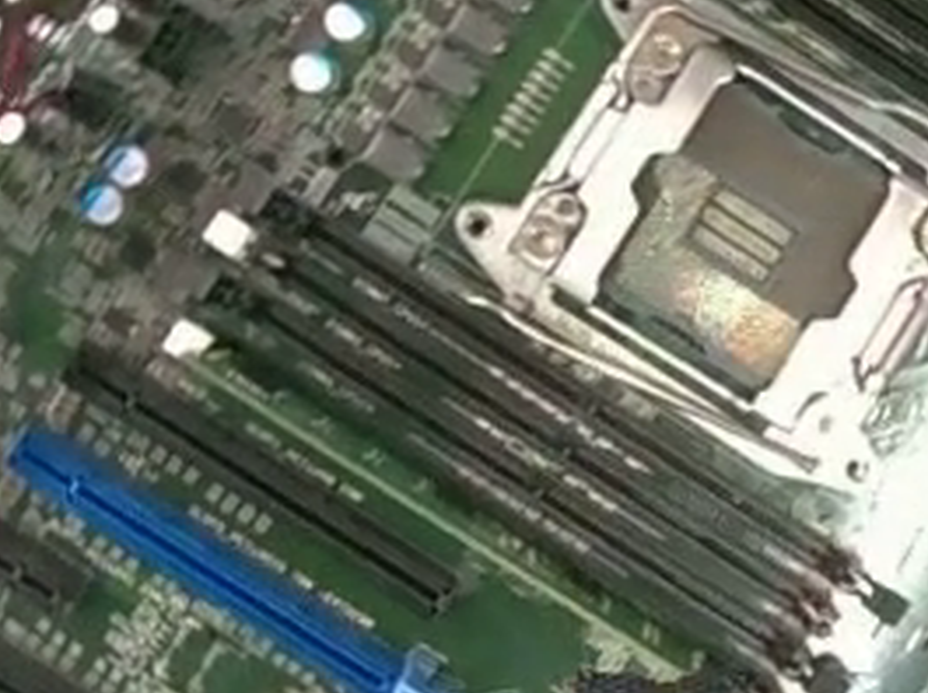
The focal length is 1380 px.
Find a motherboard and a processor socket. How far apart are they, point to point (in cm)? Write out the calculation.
Motherboard: pixel (572, 215), depth ≈ 28.6 cm
Processor socket: pixel (744, 232), depth ≈ 28.8 cm
Offset across the image ≈ 3.6 cm
Depth offset = 28.8 − 28.6 = 0.2 cm
Total distance = √(offset across the image² + depth offset²) = √(3.6² + 0.2²) = 3.6 cm
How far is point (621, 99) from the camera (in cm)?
28.7
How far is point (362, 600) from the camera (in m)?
0.28
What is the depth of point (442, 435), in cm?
28.2
